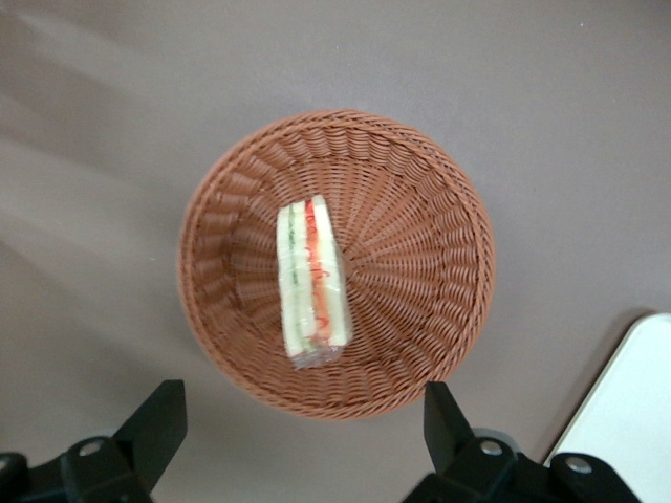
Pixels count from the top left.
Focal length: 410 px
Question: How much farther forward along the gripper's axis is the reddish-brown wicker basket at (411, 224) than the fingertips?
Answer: The reddish-brown wicker basket at (411, 224) is 10.0 inches ahead.

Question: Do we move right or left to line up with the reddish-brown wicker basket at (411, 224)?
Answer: Right, no doubt.

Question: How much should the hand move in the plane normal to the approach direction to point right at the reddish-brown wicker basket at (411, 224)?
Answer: In the gripper's frame, pointing the fingers straight at the reddish-brown wicker basket at (411, 224) calls for a shift of 3.4 inches to the right and 1.7 inches up.

